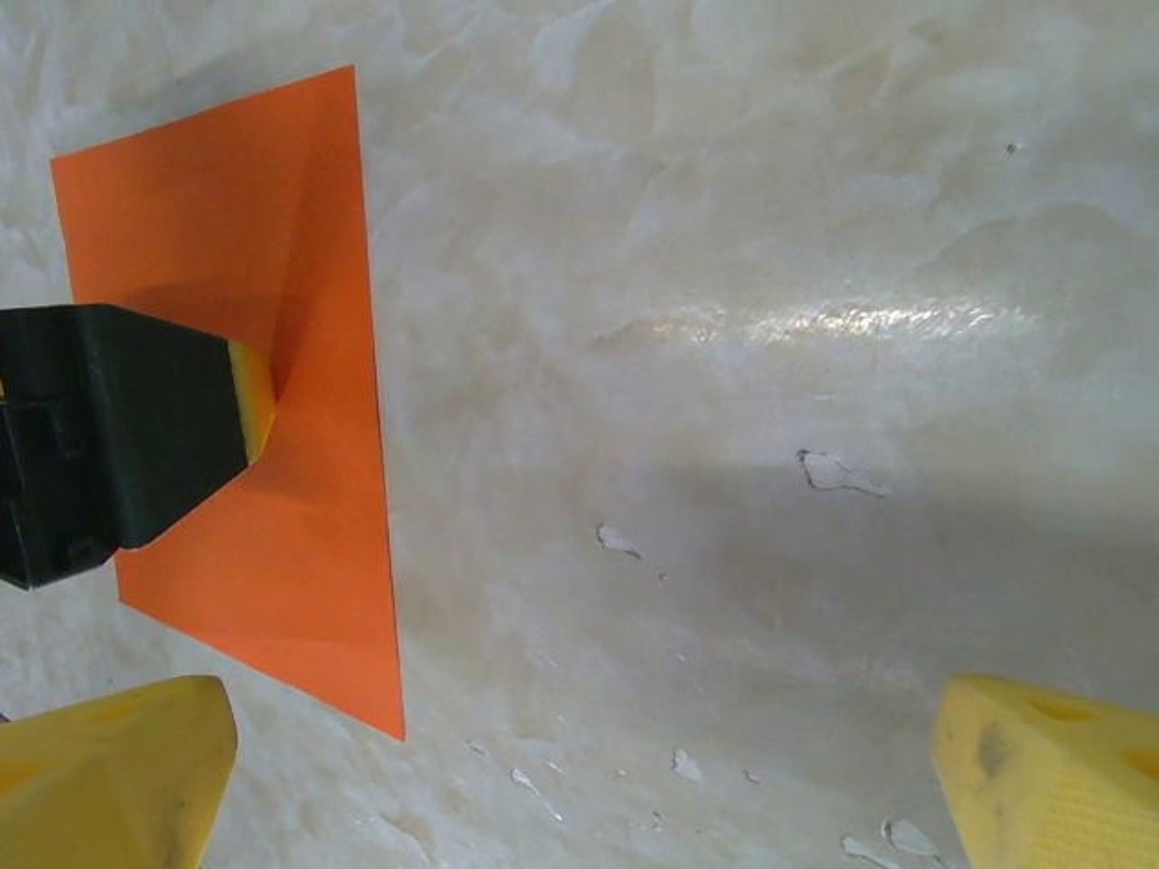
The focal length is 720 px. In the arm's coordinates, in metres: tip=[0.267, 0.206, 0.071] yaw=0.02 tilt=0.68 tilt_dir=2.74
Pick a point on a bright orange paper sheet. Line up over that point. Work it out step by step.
Bright orange paper sheet: pixel (214, 221)
Where the gripper would land: (766, 570)
Offset right in the image ≈ -0.191 m
Offset up in the image ≈ 0.081 m
Image right, in the arm's axes = (cos(yaw), sin(yaw)) = (cos(0.02), sin(0.02)) = (1.000, 0.020)
Image up, in the arm's axes = (-sin(yaw), cos(yaw)) = (-0.020, 1.000)
Move = offset right · image right + offset up · image up = -0.191 · (1.000, 0.020) + 0.081 · (-0.020, 1.000) = (-0.193, 0.077) m
New position = tip + move = (0.267, 0.206) + (-0.193, 0.077) = (0.074, 0.283) m
Length of the move = √((-0.193)² + 0.077²) = 0.208 m
Lined up before moving (within 0.02 m)? 0.208 ≥ 0.02, so no
